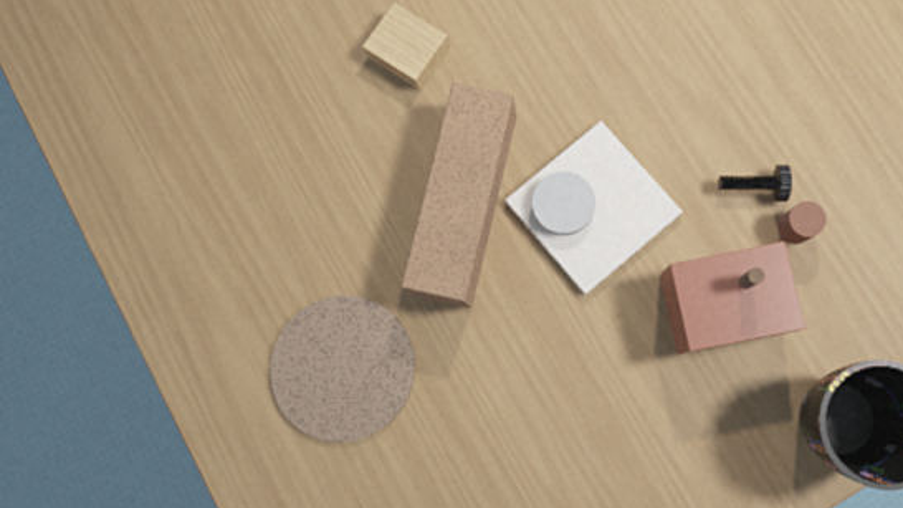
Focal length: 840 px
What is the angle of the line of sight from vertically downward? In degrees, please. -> 11°
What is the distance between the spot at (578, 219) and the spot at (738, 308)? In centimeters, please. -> 11.3 centimetres
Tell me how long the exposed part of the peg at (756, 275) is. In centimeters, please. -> 2.7 centimetres
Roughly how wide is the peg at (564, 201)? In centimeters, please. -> 4.0 centimetres
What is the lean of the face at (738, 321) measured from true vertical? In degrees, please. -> 90°
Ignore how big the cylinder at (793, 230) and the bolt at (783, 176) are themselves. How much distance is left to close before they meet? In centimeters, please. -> 0.5 centimetres
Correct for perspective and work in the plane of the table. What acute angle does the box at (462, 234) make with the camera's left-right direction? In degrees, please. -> 77°
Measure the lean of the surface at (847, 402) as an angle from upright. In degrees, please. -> 90°
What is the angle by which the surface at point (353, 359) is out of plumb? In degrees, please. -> 90°
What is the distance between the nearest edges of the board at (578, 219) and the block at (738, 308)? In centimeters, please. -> 2.1 centimetres
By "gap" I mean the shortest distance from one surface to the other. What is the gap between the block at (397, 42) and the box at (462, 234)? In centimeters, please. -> 2.9 centimetres
